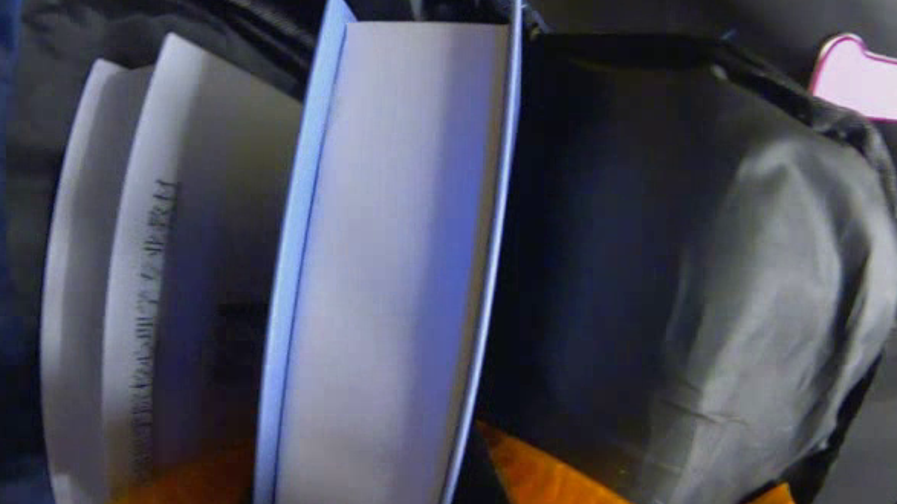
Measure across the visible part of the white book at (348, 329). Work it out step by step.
Physical span ≈ 3.9 cm
Opposite edges: (270, 318), (482, 349)
Span in the image = √((482 − 270)² + (349 − 318)²) = 214 px
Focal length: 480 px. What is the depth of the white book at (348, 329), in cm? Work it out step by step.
Distance = focal length × physical span ÷ span in the image = 480 × 3.9 ÷ 214 = 8.7 cm
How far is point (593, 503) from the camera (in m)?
0.08
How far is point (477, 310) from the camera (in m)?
0.08
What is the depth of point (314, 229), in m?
0.09
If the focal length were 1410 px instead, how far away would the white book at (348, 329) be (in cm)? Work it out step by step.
Distance = focal length × physical span ÷ span in the image = 1410 × 3.9 ÷ 214 = 25.7 cm
